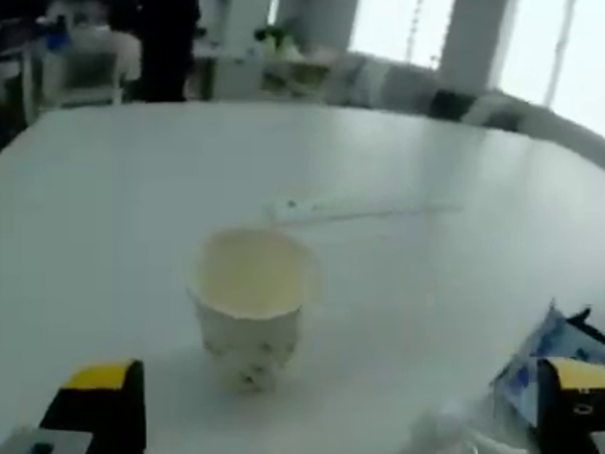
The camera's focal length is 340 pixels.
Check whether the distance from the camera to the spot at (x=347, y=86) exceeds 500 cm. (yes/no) No
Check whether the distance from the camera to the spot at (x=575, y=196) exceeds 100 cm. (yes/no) No
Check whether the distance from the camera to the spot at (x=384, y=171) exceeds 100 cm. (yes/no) No
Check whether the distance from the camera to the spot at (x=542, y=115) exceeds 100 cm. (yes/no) Yes
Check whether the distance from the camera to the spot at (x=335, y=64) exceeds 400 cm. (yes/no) No
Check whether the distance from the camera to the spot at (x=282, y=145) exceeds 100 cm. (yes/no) No
